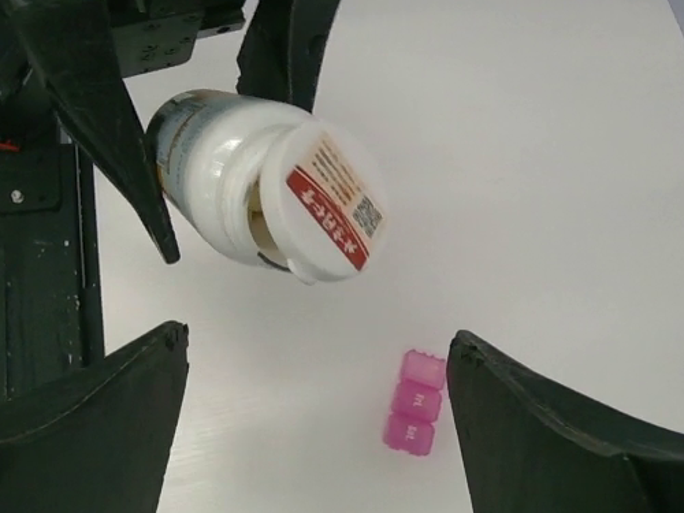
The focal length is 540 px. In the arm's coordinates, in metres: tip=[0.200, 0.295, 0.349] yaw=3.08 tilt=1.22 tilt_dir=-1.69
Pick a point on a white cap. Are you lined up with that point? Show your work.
White cap: at (324, 205)
Going straight down, the gripper lands at: (268, 423)
Error right in the image ≈ -0.001 m
Error up in the image ≈ 0.027 m
Image right, in the arm's axes = (cos(yaw), sin(yaw)) = (cos(3.08), sin(3.08)) = (-0.998, 0.062)
Image up, in the arm's axes = (-sin(yaw), cos(yaw)) = (-0.062, -0.998)
Move = error right × image right + error up × image up = -0.001 × (-0.998, 0.062) + 0.027 × (-0.062, -0.998) = (-0.001, -0.027) m
New position = tip + move = (0.200, 0.295) + (-0.001, -0.027) = (0.199, 0.268) m
Length of the move = √((-0.001)² + (-0.027)²) = 0.027 m
Lined up (within 0.02 m)? 0.027 ≥ 0.02, so no
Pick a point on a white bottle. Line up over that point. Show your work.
White bottle: at (278, 189)
Going straight down, the gripper lands at: (268, 423)
Error right in the image ≈ -0.013 m
Error up in the image ≈ 0.026 m
Image right, in the arm's axes = (cos(yaw), sin(yaw)) = (cos(3.08), sin(3.08)) = (-0.998, 0.062)
Image up, in the arm's axes = (-sin(yaw), cos(yaw)) = (-0.062, -0.998)
Move = error right × image right + error up × image up = -0.013 × (-0.998, 0.062) + 0.026 × (-0.062, -0.998) = (0.011, -0.027) m
New position = tip + move = (0.200, 0.295) + (0.011, -0.027) = (0.211, 0.268) m
Length of the move = √(0.011² + (-0.027)²) = 0.029 m
Lined up before moving (within 0.02 m)? 0.029 ≥ 0.02, so no
